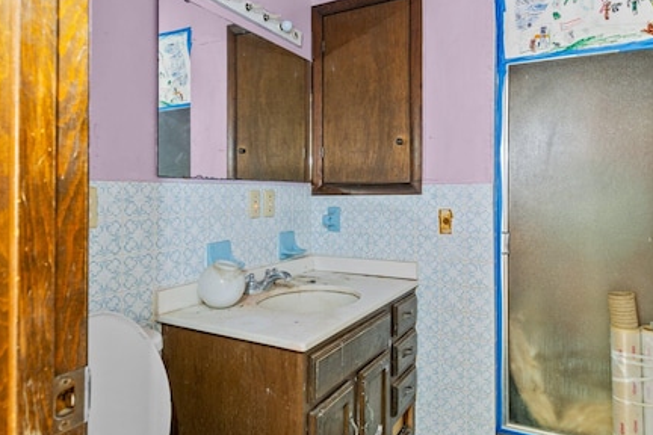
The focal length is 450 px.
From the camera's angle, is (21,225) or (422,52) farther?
(422,52)

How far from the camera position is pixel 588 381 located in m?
1.91

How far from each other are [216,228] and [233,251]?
0.46 ft

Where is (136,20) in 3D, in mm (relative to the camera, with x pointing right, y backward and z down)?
(-635, -1493, -665)

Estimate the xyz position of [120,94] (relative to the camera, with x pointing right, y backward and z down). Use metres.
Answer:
(-0.66, -1.45, -0.40)

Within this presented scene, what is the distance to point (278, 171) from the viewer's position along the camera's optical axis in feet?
7.20

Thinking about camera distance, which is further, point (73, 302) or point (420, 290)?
point (420, 290)

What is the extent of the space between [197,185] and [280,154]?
554 mm

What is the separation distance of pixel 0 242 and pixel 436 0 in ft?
6.93

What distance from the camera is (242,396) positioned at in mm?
1434

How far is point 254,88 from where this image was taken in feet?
6.64

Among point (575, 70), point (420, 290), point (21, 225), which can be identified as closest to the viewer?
point (21, 225)

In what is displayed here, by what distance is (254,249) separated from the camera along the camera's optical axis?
2.08m

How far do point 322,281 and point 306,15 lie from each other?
1410 mm

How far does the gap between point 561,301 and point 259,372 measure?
4.34 feet

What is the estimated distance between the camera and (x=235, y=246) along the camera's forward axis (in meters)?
1.96

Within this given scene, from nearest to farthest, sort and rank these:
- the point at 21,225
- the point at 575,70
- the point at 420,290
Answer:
the point at 21,225
the point at 575,70
the point at 420,290

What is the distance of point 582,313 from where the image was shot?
1.89m

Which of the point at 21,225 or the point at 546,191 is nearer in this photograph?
the point at 21,225

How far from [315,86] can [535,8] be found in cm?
112

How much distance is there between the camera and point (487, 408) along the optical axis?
205cm

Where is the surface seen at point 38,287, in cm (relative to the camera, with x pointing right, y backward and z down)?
(-29, -47, 7)

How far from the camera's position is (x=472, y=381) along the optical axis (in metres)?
2.08
